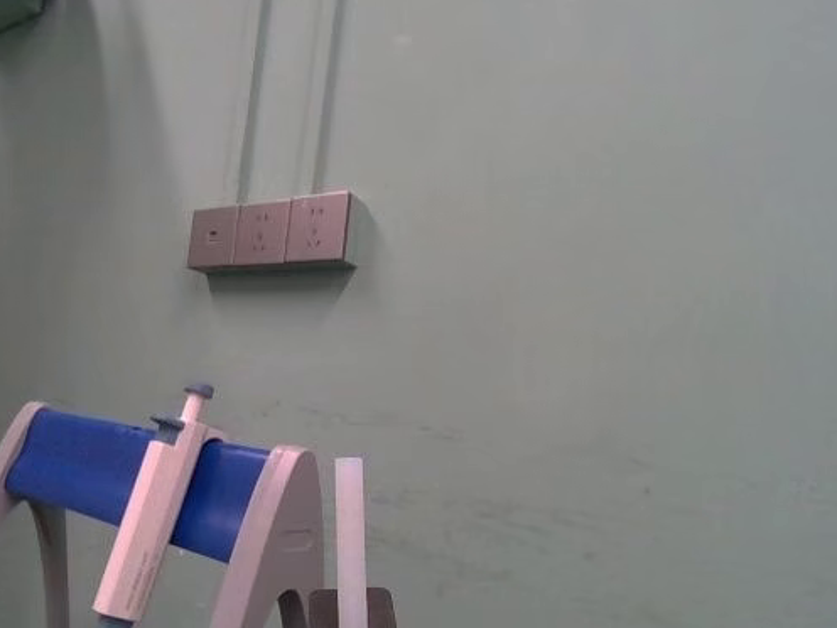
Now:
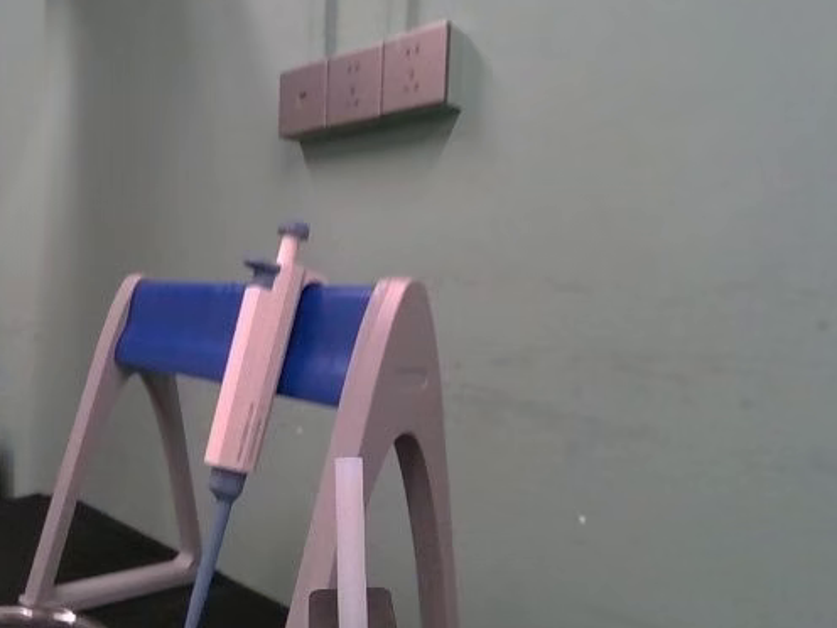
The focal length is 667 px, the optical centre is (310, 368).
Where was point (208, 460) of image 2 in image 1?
[97, 607]
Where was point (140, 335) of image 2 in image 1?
[35, 464]
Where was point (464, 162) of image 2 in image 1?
[356, 314]
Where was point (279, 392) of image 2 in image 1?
[172, 541]
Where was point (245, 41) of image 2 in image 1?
[163, 175]
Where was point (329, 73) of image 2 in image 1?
[240, 218]
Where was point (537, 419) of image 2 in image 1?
[410, 558]
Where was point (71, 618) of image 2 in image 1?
out of view
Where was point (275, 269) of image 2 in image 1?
[179, 426]
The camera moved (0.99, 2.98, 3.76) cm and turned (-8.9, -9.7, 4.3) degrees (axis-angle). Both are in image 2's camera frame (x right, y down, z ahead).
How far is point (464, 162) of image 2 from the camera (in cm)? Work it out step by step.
Match in image 1: (356, 314)
Lens distortion: small
With the camera's turn undone = (356, 314) rotated by (8.9, 9.7, -4.3) degrees = (466, 197)
Shift in y = 197 - 162 = 35 px
Pixels from centre = 197 - 368 = -171 px
Depth = (focal length * move down - pixels from centre * move ahead) / shift = (667 * 2.98 - (-171) * 3.76) / 35 = (1987.66 - (-642.96)) / 35 = 2630.62 / 35 = 75.2 cm
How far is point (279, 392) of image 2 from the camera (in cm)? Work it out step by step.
Match in image 1: (172, 541)
Lens distortion: small
With the camera's turn undone = (172, 541) rotated by (8.9, 9.7, -4.3) degrees = (298, 437)
Shift in y = 437 - 392 = 45 px
Pixels from centre = 437 - 368 = 69 px
Depth = (focal length * move down - pixels from centre * move ahead) / shift = (667 * 2.98 - 69 * 3.76) / 45 = (1987.66 - 259.44) / 45 = 1728.22 / 45 = 38.4 cm
